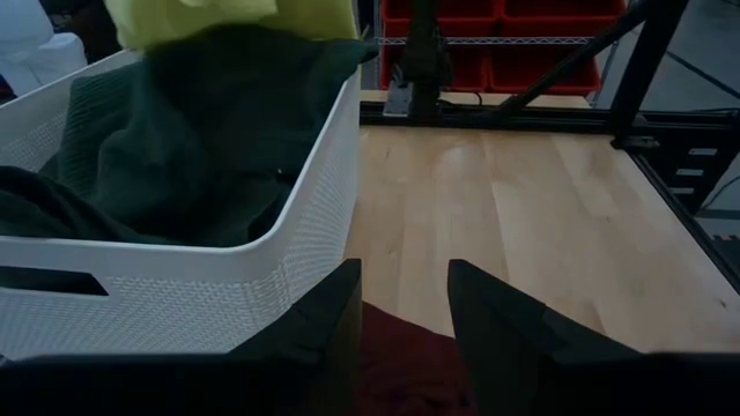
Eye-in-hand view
Prompt: Given the cloth at (193, 126), is the maroon garment at (414, 385) left or right of it in the image?
Response: right

Prompt: Does the cloth at (193, 126) need to move down or up in the image so that it reaches the maroon garment at (414, 385)?
Response: down

